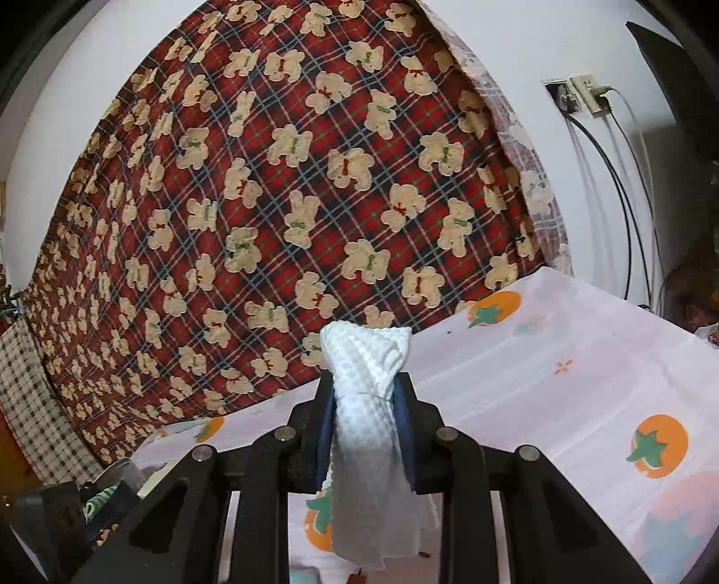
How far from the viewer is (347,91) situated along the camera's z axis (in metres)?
0.31

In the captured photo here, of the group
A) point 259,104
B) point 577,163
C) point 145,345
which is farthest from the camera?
point 145,345

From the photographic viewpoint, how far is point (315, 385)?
462 millimetres

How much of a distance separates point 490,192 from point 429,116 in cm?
14.9

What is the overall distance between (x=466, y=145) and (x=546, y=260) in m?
0.22

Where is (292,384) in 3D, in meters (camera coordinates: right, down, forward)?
(-0.132, 0.140, 0.496)

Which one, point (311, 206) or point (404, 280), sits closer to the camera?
point (311, 206)

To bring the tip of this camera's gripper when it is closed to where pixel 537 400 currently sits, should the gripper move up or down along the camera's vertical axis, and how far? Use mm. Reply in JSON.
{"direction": "down", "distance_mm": 42}

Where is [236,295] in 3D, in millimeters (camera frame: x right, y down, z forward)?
(-205, -24, 416)

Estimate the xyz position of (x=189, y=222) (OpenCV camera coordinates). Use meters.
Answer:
(-0.290, -0.147, 0.381)

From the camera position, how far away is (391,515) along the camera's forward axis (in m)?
0.07

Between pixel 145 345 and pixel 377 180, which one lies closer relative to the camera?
pixel 377 180

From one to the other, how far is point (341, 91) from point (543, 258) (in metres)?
0.41

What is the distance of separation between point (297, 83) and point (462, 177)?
0.29m

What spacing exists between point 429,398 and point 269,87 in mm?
486

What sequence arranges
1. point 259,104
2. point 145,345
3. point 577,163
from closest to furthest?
point 259,104
point 577,163
point 145,345

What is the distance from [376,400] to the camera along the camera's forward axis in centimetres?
10.0

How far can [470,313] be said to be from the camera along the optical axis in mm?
407

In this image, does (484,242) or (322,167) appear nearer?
(322,167)

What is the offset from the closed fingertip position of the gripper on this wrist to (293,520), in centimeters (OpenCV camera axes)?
(-6.7, 16.3, 7.1)

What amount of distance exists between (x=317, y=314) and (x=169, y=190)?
0.34m

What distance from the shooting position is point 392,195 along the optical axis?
379 mm

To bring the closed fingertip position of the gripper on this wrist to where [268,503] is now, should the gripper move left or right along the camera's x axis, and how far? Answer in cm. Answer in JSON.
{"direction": "left", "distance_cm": 2.2}

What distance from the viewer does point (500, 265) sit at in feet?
1.31

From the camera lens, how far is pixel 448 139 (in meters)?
0.34

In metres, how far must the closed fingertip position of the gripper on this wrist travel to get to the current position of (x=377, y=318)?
0.32

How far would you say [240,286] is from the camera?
16.18 inches
